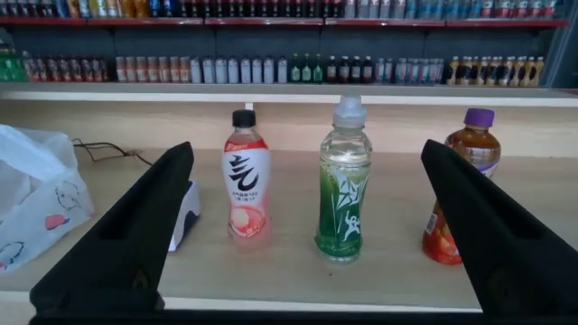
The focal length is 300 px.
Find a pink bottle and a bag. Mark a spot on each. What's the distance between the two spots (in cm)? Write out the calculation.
Pink bottle: pixel (246, 156), depth: about 36.1 cm
Bag: pixel (45, 198), depth: about 47.8 cm
Difference across the image: about 35.0 cm
Depth difference = 47.8 - 36.1 = 11.7 cm
Total distance = sqrt(difference across the image^2 + depth difference^2) = sqrt(35.0^2 + 11.7^2) = 36.9 cm
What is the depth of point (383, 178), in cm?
68.7
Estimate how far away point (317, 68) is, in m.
2.12
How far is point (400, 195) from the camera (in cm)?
62.0
